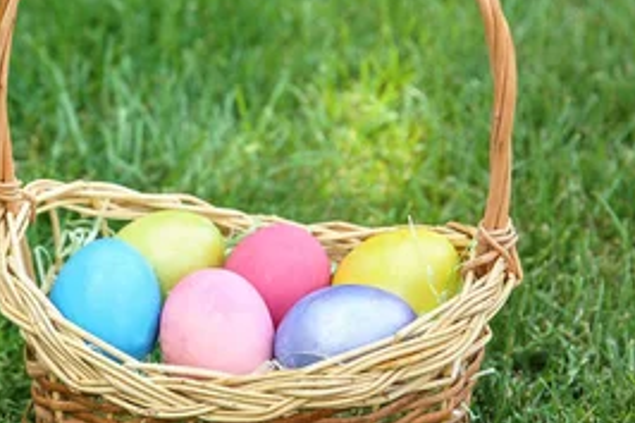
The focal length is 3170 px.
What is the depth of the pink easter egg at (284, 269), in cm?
137.0
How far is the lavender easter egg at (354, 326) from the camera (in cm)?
131.8
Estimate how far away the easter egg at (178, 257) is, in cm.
138.9
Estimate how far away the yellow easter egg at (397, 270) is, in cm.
135.2
